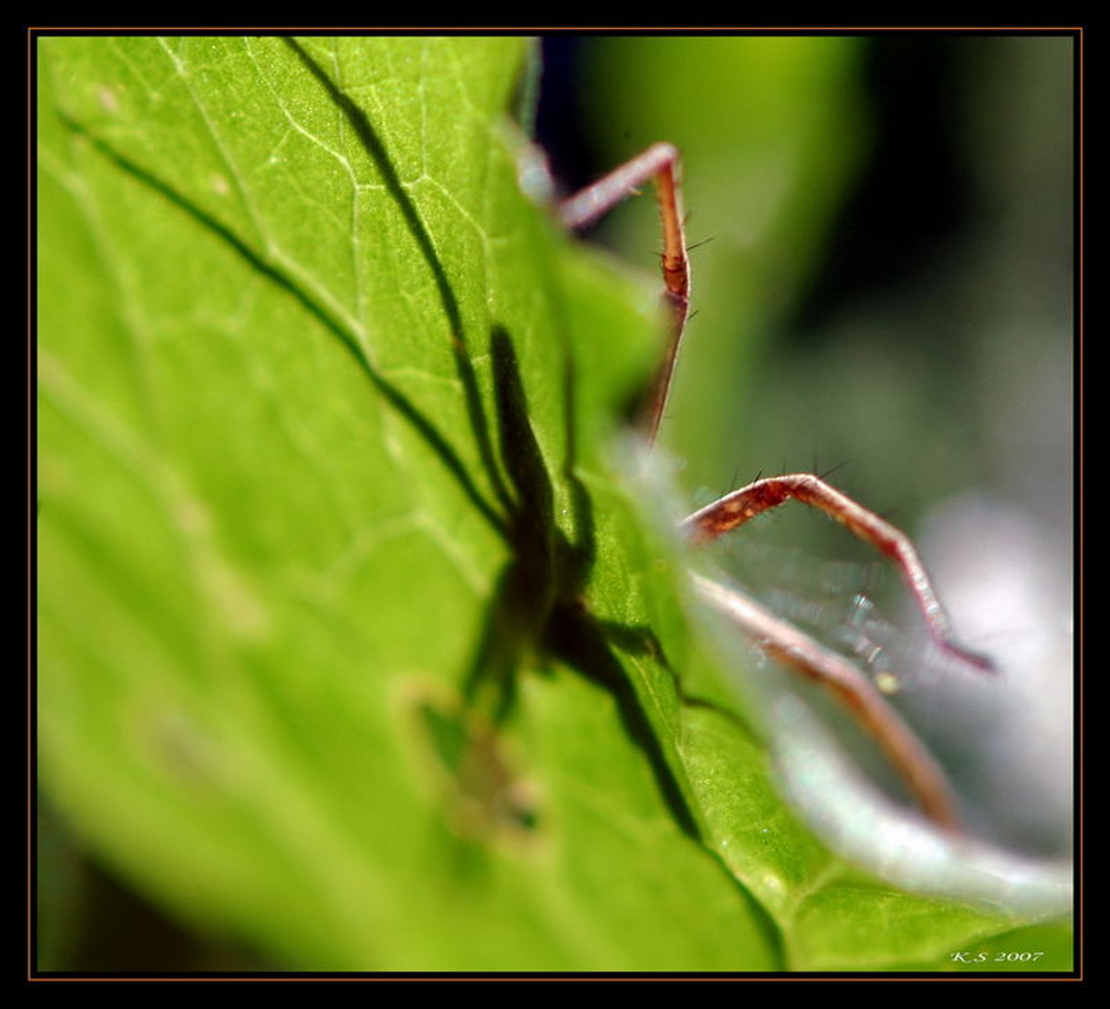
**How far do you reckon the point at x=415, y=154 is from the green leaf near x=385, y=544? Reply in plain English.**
Straight-line distance, the point at x=415, y=154 to the green leaf near x=385, y=544: 21 mm.

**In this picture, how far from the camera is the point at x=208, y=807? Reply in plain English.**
By my estimate, the point at x=208, y=807 is 52 mm from the camera.

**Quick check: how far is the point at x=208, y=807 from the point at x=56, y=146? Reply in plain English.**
A string stretched from the point at x=208, y=807 to the point at x=56, y=146 would measure 26 mm.

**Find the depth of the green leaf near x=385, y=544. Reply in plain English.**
The depth of the green leaf near x=385, y=544 is 62 mm.

